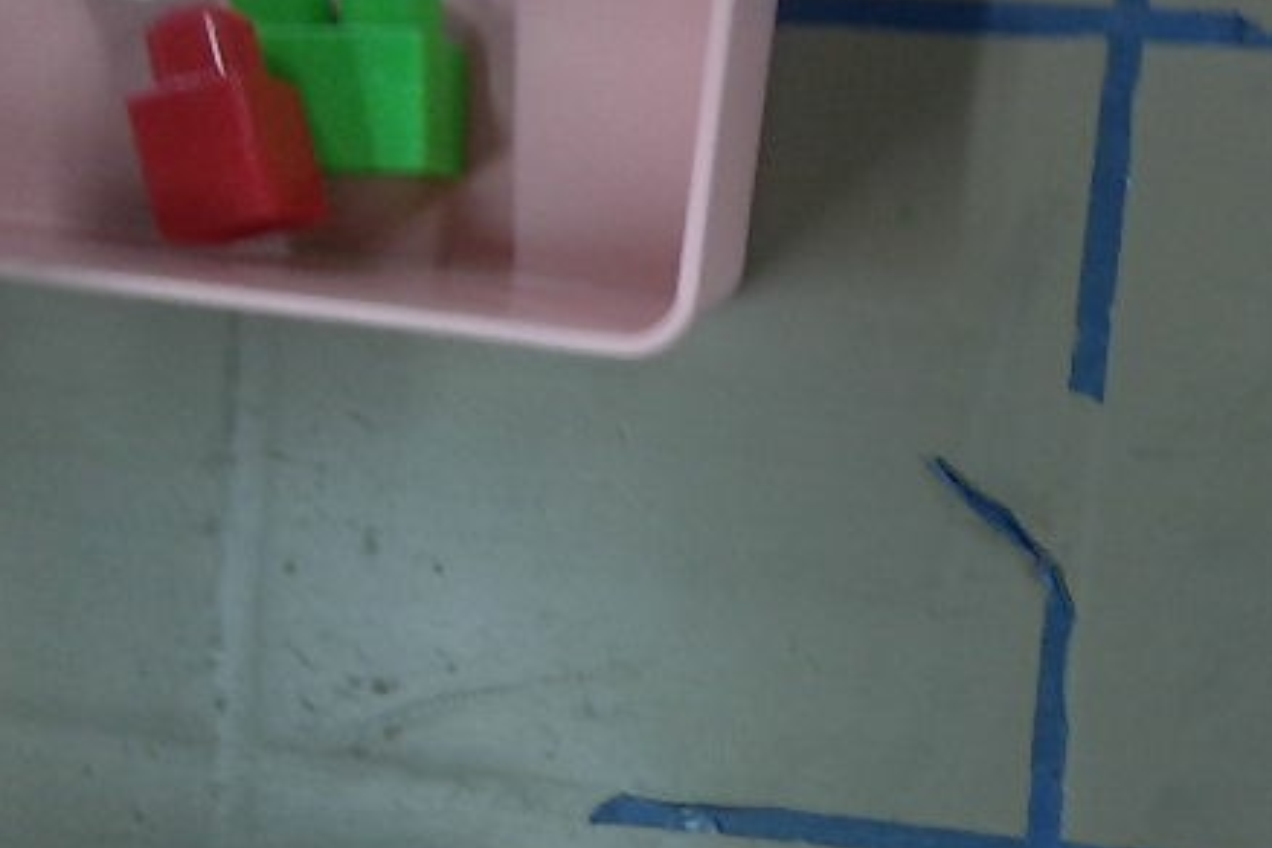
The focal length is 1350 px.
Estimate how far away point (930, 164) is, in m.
0.377
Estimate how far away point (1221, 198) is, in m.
0.369
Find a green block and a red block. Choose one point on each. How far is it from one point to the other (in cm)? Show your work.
Green block: pixel (376, 71), depth ≈ 35.6 cm
Red block: pixel (225, 158), depth ≈ 33.5 cm
Offset across the image ≈ 4.1 cm
Depth offset = 35.6 − 33.5 = 2.1 cm
Total distance = √(offset across the image² + depth offset²) = √(4.1² + 2.1²) = 4.6 cm
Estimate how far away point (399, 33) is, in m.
0.354
